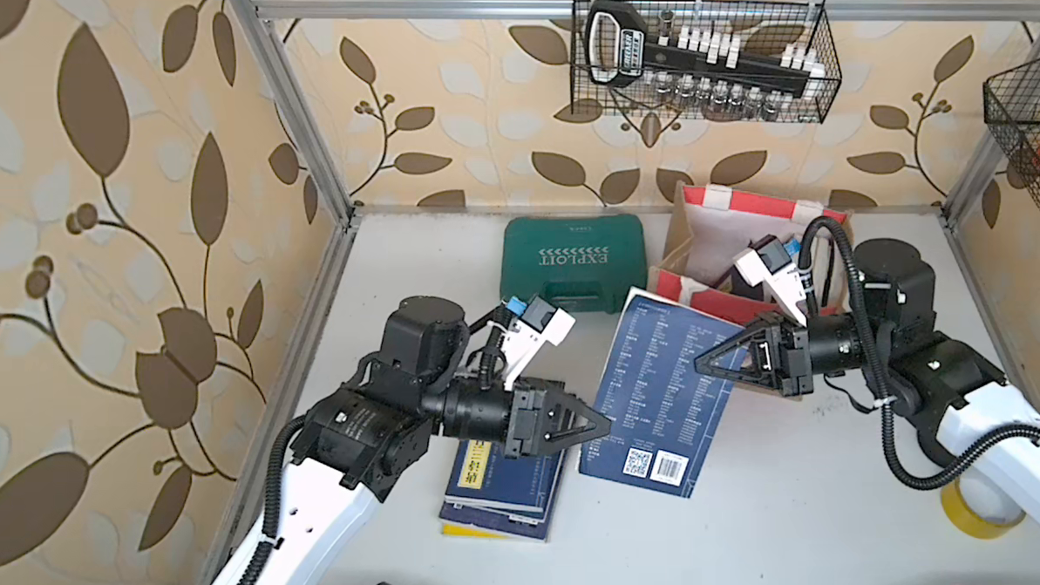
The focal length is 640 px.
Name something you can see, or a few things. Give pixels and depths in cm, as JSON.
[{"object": "bottom yellow book", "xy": [463, 530], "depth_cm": 84.0}, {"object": "black socket wrench set", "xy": [630, 49], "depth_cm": 86.7}]
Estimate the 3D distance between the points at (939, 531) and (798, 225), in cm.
45.2
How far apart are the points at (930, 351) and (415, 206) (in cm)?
97.4
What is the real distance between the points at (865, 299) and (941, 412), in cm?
11.4
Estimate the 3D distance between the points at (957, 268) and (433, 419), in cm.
97.7
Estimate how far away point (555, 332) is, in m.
0.598
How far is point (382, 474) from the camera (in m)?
0.494
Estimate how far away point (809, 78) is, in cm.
83.8
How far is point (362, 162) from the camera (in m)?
1.177
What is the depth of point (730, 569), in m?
0.816
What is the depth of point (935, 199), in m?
1.233
